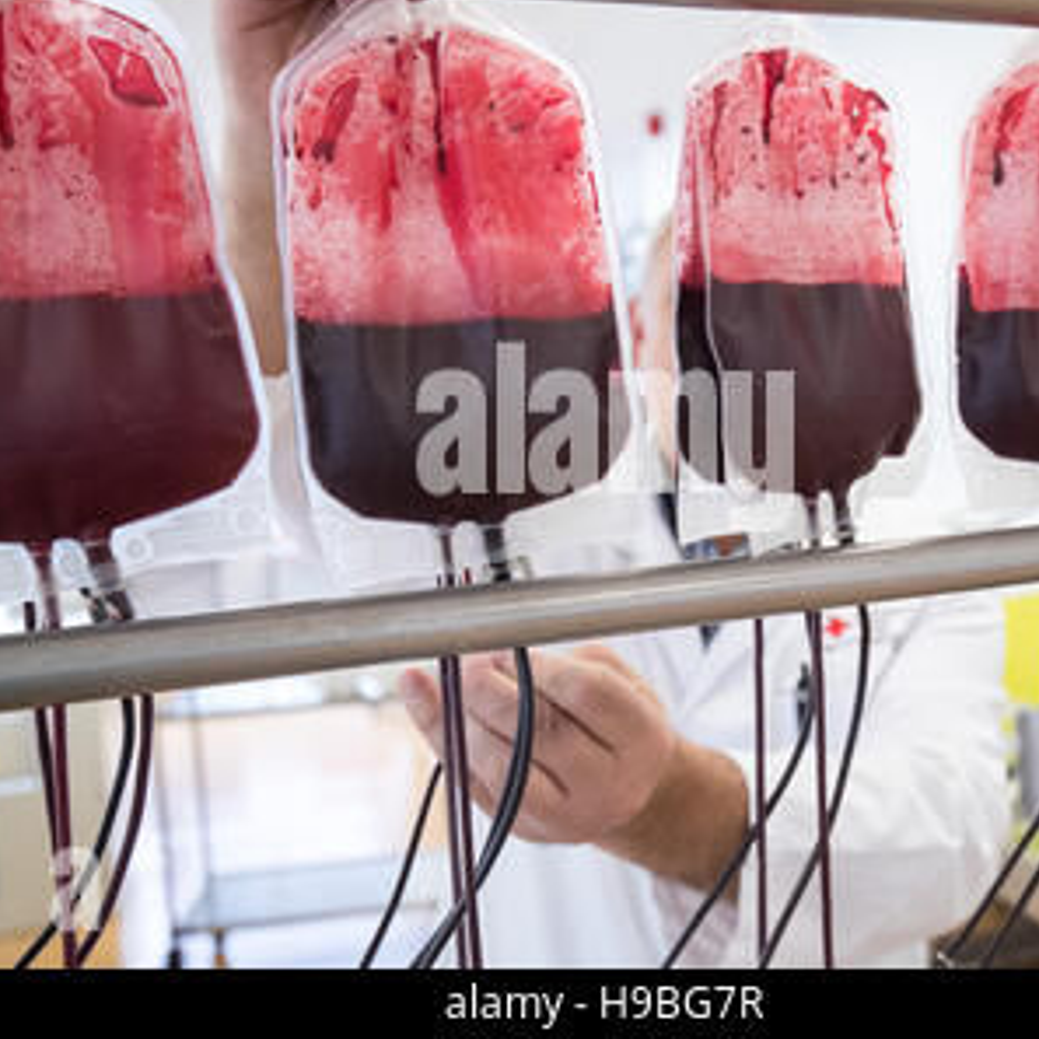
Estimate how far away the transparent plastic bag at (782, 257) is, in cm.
46.8
